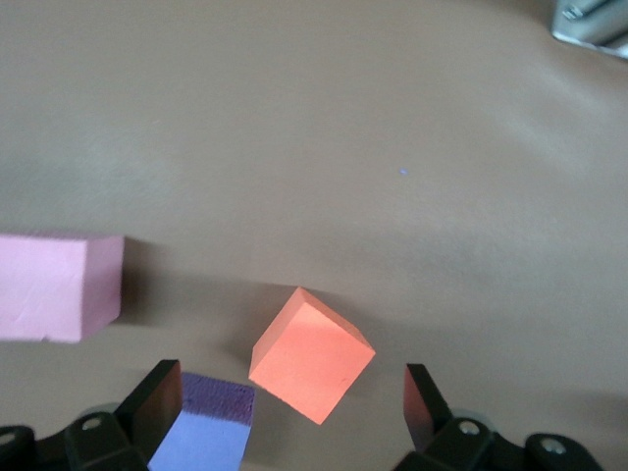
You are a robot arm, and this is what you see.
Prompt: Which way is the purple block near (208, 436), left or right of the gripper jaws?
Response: left

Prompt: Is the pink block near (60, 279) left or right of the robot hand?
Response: left

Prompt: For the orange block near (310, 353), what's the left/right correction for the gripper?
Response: right: 0.2 inches

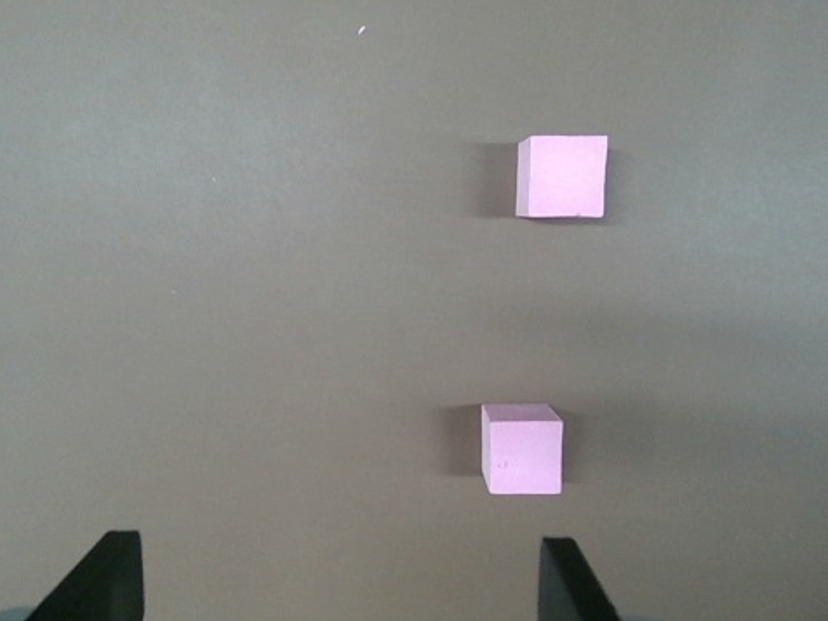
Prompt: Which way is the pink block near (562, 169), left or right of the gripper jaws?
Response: right

